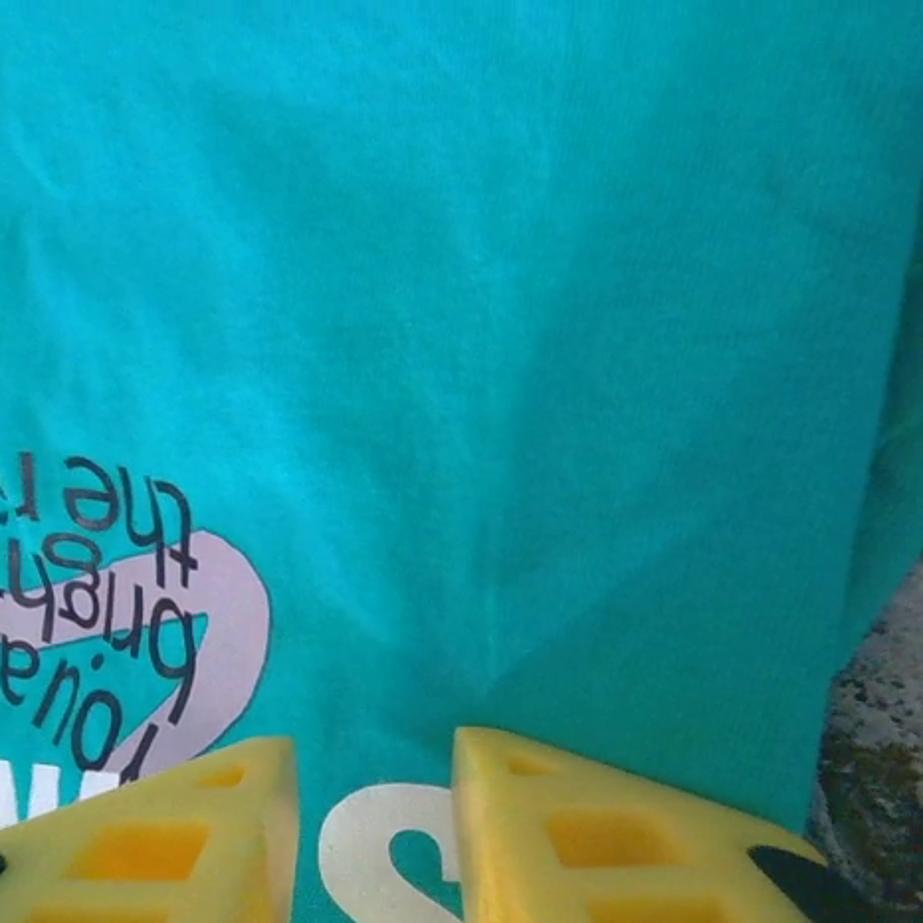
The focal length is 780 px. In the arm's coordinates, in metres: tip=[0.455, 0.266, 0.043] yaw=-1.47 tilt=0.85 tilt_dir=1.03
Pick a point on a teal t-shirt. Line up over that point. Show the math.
Teal t-shirt: at (361, 381)
Going straight down, the gripper lands at: (432, 746)
Gap right in the image ≈ -0.007 m
Gap up in the image ≈ 0.048 m
Image right, in the arm's axes = (cos(yaw), sin(yaw)) = (cos(-1.47), sin(-1.47)) = (0.101, -0.995)
Image up, in the arm's axes = (-sin(yaw), cos(yaw)) = (0.995, 0.101)
Move = gap right × image right + gap up × image up = -0.007 × (0.101, -0.995) + 0.048 × (0.995, 0.101) = (0.047, 0.012) m
Goal = tip + move = (0.455, 0.266) + (0.047, 0.012) = (0.502, 0.278) m
Distance to move = √(0.047² + 0.012²) = 0.049 m
Lined up to begin with (within 0.02 m)? 0.049 ≥ 0.02, so no
